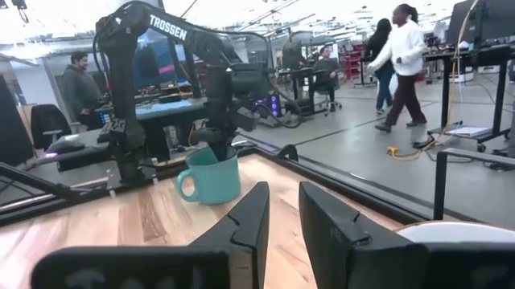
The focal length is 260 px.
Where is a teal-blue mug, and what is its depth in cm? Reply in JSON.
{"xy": [213, 173], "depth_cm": 52.4}
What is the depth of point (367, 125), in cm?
417.0
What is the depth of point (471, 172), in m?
2.301
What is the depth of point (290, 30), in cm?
546.5
